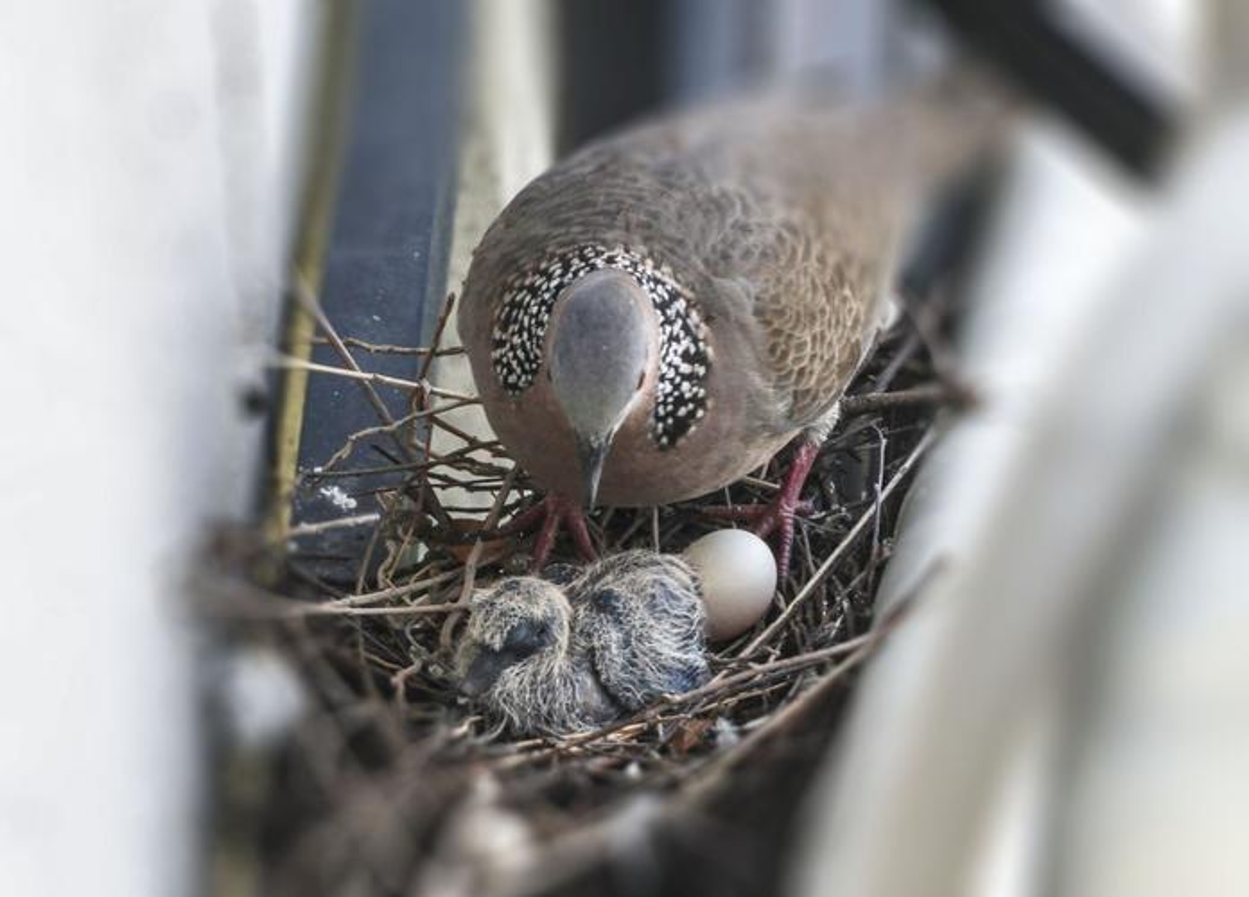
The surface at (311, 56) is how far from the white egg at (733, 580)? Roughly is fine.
0.18 metres
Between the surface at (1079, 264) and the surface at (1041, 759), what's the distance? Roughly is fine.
0.06 metres
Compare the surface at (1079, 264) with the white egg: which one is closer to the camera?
the surface at (1079, 264)
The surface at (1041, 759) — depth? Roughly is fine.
0.25 metres
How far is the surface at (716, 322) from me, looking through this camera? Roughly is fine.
0.45 metres
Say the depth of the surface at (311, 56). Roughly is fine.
0.32 metres
